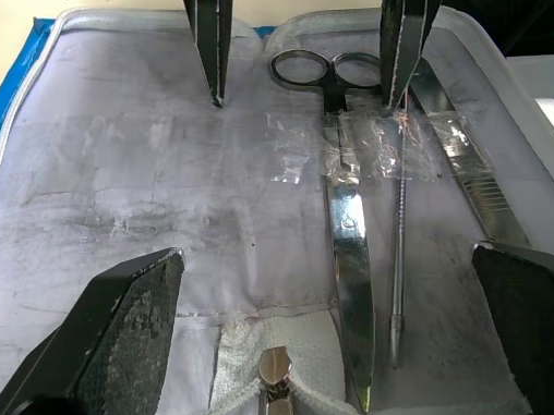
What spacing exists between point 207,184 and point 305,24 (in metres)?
0.107

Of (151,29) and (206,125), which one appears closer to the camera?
(206,125)

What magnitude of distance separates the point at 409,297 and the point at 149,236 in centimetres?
7.3

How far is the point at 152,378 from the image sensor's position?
2.99 inches

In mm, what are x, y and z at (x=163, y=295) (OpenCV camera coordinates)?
(-22, 17, 84)

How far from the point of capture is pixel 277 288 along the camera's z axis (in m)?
0.111

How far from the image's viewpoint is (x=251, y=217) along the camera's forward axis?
12.8 centimetres

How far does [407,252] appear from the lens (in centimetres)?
11.5

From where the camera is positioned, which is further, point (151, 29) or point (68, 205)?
point (151, 29)

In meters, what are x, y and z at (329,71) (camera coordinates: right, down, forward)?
(0.022, -0.056, 0.177)

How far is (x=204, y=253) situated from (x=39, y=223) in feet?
0.170

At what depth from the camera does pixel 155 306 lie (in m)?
0.081

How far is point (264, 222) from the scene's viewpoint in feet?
0.414

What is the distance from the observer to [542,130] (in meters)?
0.137

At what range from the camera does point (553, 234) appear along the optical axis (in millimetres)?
115

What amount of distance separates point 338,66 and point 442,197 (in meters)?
0.080

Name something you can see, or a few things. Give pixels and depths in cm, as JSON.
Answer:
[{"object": "thin probe", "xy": [399, 249], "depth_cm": 11.5}, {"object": "flat handle", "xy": [462, 156], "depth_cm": 13.7}]

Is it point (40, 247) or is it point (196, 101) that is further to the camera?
point (196, 101)
